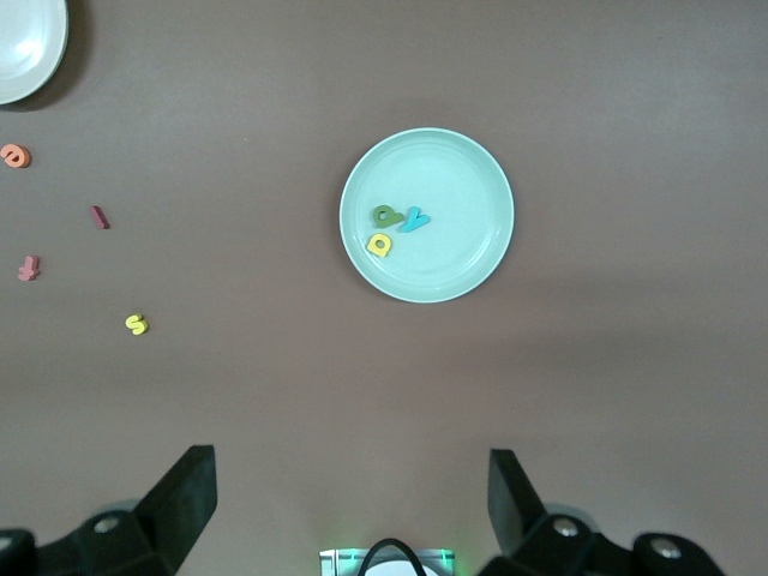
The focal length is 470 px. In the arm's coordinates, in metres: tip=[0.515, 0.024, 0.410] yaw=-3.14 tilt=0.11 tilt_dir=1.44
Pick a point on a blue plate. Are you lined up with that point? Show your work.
Blue plate: pixel (433, 171)
Going straight down, the gripper lands at: (379, 264)
Gap right in the image: about 0.064 m
Gap up in the image: about 0.109 m
Image right, in the arm's axes = (cos(yaw), sin(yaw)) = (cos(-3.14), sin(-3.14)) = (-1.000, -0.002)
Image up, in the arm's axes = (-sin(yaw), cos(yaw)) = (0.002, -1.000)
Move = gap right * image right + gap up * image up = 0.064 * (-1.000, -0.002) + 0.109 * (0.002, -1.000) = (-0.064, -0.109) m
Target = tip + move = (0.515, 0.024) + (-0.064, -0.109) = (0.451, -0.085) m
Length of the move = sqrt((-0.064)^2 + (-0.109)^2) = 0.126 m
Lined up (within 0.02 m)? 0.126 >= 0.02, so no
